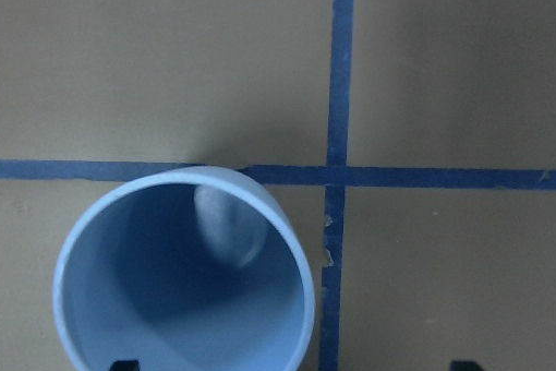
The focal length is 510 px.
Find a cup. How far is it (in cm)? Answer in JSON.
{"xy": [184, 276], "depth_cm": 24.7}
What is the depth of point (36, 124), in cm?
25.2
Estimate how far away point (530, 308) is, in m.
0.257
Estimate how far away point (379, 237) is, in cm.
25.4
